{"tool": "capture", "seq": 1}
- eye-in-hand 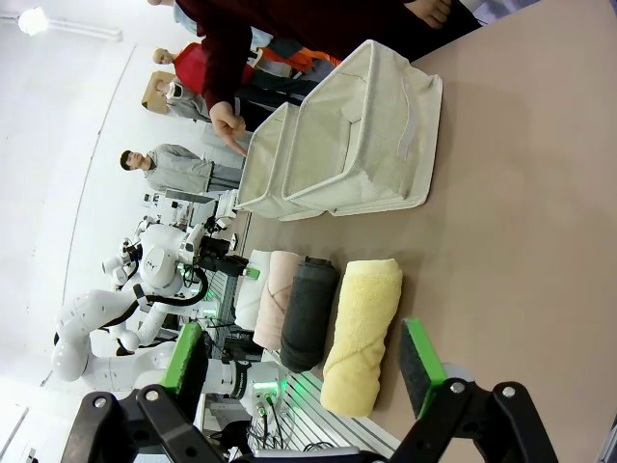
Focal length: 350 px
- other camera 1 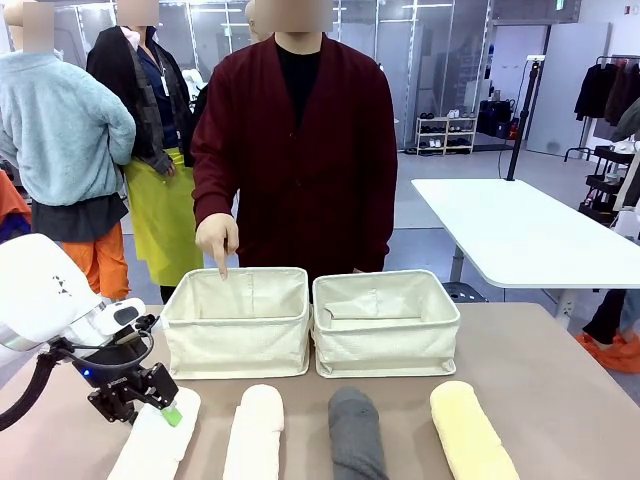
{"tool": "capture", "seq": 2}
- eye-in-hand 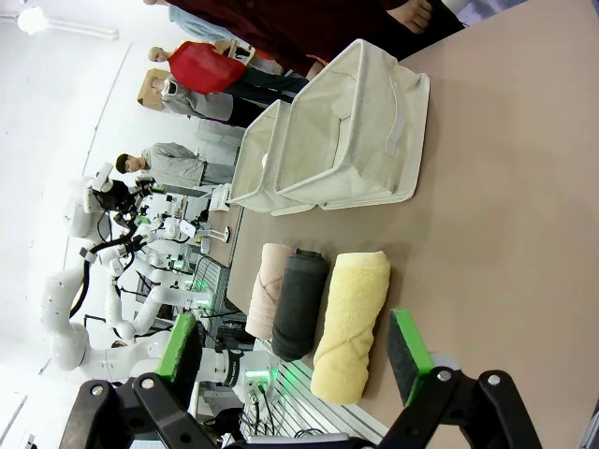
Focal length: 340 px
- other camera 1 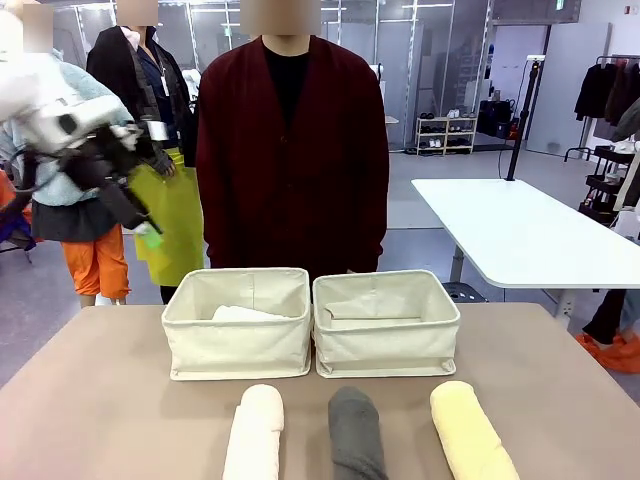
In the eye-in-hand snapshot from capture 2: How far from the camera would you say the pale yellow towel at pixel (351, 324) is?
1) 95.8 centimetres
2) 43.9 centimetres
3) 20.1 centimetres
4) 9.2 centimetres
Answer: 2
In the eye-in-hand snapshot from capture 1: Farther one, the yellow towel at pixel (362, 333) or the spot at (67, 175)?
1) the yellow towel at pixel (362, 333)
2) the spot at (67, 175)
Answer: 2
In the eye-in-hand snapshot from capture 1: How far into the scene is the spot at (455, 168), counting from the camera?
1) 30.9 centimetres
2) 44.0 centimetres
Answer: 2
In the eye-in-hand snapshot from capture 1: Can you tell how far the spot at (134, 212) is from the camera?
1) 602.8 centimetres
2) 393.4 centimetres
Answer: 2
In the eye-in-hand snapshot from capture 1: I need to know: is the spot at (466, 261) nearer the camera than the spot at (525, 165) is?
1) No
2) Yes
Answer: 1
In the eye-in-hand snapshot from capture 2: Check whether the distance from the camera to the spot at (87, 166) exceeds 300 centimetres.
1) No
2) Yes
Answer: 2
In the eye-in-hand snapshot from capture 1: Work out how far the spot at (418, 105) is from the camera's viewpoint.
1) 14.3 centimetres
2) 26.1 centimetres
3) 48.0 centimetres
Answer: 3
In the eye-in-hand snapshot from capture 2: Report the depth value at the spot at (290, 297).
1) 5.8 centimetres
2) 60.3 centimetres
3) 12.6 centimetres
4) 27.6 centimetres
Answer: 2
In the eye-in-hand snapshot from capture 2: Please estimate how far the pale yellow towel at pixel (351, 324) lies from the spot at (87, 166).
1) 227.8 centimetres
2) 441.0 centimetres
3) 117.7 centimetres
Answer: 2
